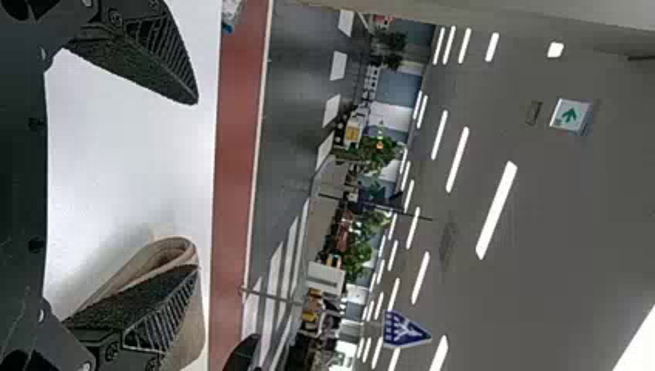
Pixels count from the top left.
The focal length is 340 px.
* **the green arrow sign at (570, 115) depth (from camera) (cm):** 263.8
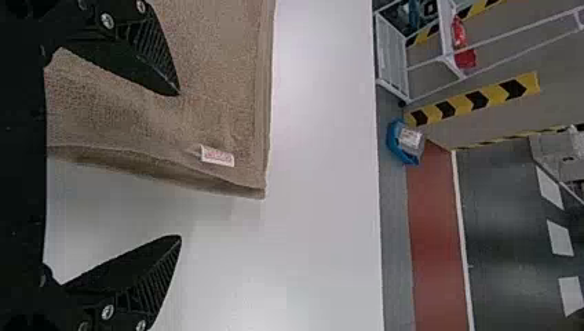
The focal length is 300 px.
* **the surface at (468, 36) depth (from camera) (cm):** 196.2
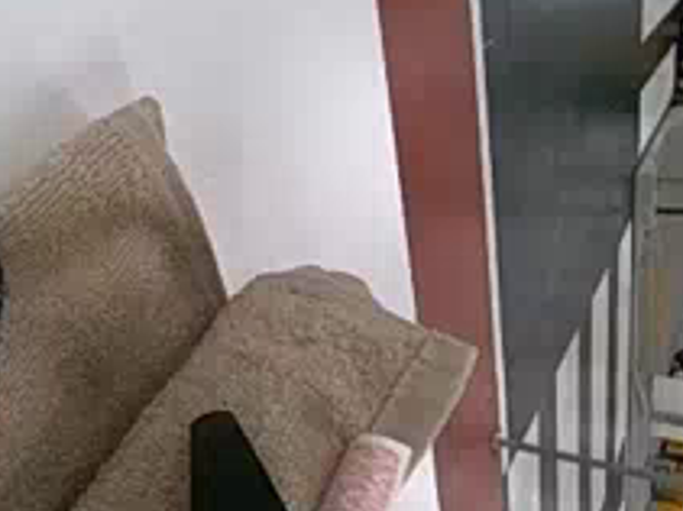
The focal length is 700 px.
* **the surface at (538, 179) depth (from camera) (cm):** 388.5
